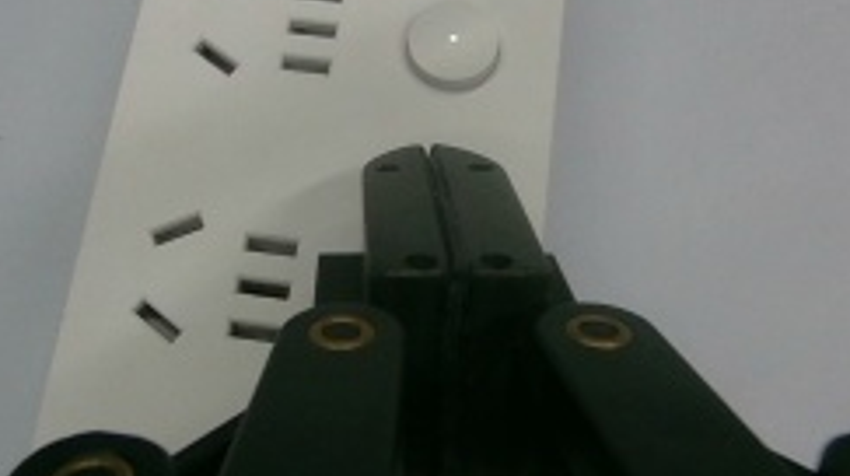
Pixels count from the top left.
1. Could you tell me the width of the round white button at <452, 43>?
0.014 m.
